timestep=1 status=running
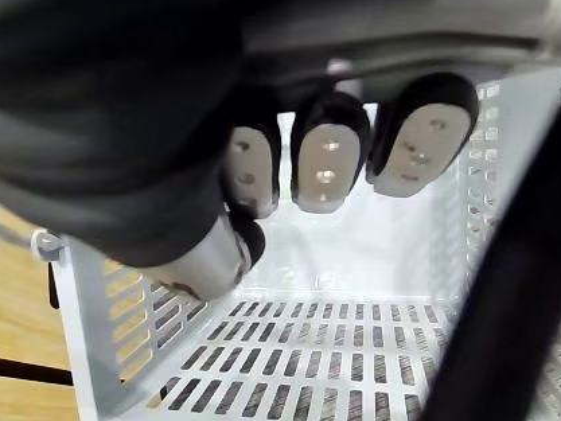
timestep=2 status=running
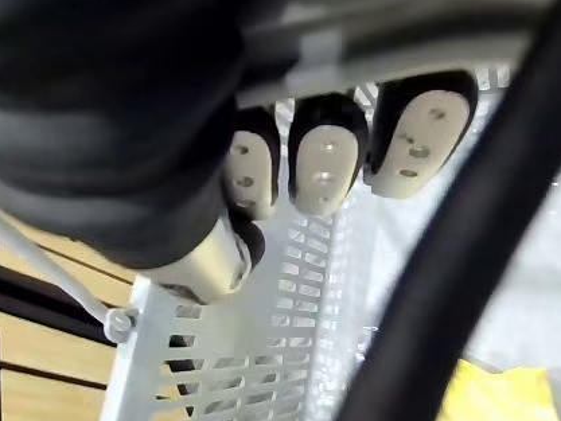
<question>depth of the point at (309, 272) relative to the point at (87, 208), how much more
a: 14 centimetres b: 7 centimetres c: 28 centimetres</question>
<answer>c</answer>
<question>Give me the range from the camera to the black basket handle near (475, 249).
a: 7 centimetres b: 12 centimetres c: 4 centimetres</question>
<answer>c</answer>
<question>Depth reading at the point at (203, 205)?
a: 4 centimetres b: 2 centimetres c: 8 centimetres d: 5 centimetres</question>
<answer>c</answer>
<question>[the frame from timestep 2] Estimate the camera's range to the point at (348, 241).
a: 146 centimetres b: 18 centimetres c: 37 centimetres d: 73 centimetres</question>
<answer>c</answer>
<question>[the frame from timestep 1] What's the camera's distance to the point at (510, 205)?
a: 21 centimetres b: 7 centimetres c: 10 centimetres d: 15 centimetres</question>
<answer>b</answer>
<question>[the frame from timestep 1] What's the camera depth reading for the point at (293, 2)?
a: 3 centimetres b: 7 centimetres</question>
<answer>b</answer>
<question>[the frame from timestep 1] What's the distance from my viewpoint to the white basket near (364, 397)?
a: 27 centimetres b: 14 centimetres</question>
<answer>a</answer>
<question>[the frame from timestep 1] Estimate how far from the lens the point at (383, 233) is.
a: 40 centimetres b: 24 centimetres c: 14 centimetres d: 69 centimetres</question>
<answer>a</answer>
